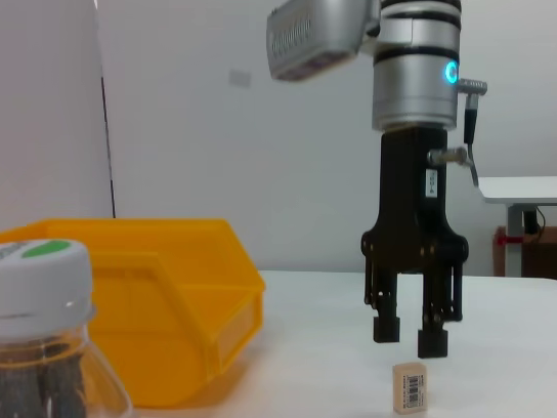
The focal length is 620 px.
Is it the case that the upright eraser seen at [410, 386] is closer to the camera than the spot at pixel [311, 248]? Format: JSON
=> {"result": true}
How distant is the spot at pixel [165, 268] from the upright eraser seen at [410, 386]? (Unit: cm) No need to be exact. Format: JSON
=> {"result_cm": 18}
From the camera's point of view, is the spot at pixel [165, 268] more than 30cm away? Format: JSON
=> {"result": true}
Depth reading at the spot at pixel [65, 174]? (Unit: cm) No need to be exact. Format: JSON
=> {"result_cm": 78}
Is the spot at pixel [274, 356] set back farther from the camera than the spot at pixel [450, 64]? Format: JSON
=> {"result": true}
